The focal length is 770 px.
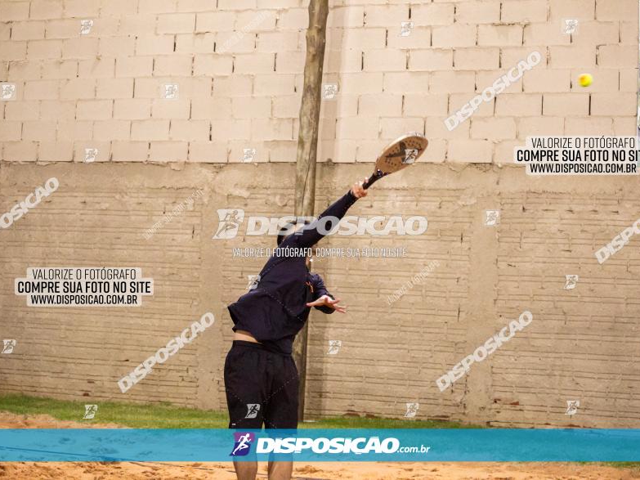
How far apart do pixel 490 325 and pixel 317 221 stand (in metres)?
5.15

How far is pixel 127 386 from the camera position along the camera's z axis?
37.5 ft

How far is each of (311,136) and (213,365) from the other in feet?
11.6

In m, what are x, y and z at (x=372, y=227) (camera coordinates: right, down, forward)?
(0.73, -0.17, 10.70)

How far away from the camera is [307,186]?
10.4m

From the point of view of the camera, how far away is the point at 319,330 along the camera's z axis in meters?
10.8

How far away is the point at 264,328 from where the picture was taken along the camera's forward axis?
5755mm

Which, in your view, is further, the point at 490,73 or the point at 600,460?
the point at 490,73

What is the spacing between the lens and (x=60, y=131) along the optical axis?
39.4ft

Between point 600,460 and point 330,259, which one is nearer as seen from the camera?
point 600,460

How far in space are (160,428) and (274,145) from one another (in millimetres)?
4193

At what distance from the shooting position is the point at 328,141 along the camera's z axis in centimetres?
1093

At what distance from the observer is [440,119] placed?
34.6 feet

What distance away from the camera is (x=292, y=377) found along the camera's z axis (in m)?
5.85

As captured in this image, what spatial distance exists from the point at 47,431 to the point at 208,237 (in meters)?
3.48

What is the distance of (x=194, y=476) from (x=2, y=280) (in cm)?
623

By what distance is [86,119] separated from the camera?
11912 mm

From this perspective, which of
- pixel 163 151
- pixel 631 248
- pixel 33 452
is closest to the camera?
pixel 33 452

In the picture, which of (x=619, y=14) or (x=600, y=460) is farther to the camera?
(x=619, y=14)

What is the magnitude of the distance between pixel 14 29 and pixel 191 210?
14.0ft

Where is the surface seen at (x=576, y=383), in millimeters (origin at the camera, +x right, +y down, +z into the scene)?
(3279, 1838, 9820)

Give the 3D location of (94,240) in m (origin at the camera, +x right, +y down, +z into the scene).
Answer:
(-3.43, 0.00, 11.76)

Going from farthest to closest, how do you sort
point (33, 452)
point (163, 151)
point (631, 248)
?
point (163, 151)
point (631, 248)
point (33, 452)
